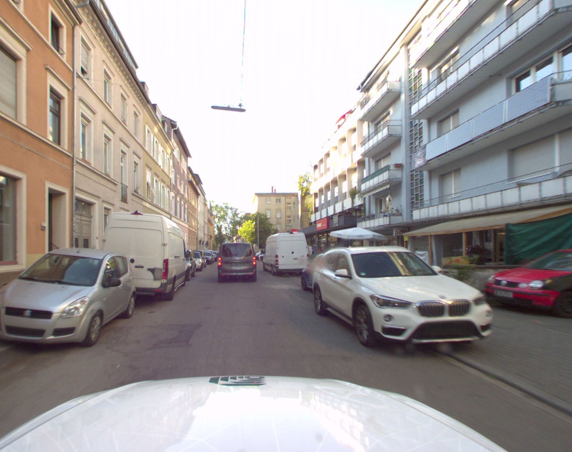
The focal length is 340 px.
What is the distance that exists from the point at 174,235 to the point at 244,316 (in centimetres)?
452

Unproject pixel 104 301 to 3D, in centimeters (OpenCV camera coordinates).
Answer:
(-328, 134, 562)

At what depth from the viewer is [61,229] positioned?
37.1 ft

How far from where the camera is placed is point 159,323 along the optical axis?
6.96 metres

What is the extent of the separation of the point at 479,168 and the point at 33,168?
1735 cm

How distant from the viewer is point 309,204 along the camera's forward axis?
74.2 metres

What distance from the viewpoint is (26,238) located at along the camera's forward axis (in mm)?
8975

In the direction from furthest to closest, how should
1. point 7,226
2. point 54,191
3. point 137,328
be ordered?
1. point 54,191
2. point 7,226
3. point 137,328

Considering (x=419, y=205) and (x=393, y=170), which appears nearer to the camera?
(x=419, y=205)

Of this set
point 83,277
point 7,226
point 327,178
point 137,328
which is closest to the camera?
point 83,277

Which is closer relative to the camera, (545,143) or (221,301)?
(221,301)

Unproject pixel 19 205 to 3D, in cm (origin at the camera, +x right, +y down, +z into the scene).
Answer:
(-772, -62, 879)

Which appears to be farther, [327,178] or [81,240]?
[327,178]

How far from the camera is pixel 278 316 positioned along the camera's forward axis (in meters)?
7.82

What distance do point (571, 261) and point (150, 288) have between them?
997cm

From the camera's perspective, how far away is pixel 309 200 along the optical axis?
78.1 m

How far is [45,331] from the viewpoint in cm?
457

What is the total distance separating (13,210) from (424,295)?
10565 mm

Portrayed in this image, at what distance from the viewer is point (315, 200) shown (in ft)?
228

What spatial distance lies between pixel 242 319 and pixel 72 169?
938 cm

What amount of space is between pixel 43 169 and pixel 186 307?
6.55 m

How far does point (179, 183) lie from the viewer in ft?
123

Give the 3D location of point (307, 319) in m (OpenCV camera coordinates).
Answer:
(0.41, 2.07, 7.61)
